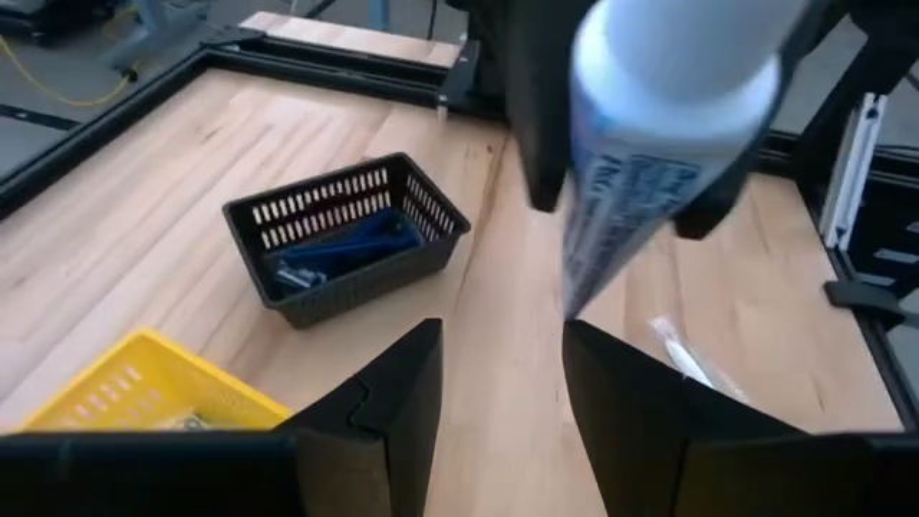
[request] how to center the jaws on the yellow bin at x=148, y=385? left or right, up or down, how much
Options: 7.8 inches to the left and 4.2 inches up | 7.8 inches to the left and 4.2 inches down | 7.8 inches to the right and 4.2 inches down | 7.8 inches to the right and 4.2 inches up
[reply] 7.8 inches to the left and 4.2 inches down
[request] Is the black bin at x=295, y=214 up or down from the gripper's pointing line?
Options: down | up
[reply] down
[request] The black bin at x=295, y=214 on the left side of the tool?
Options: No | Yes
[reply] Yes
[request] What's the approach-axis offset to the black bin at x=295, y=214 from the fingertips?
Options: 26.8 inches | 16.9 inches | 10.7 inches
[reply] 10.7 inches
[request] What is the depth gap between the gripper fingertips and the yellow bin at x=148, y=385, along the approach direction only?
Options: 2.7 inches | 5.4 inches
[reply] 5.4 inches
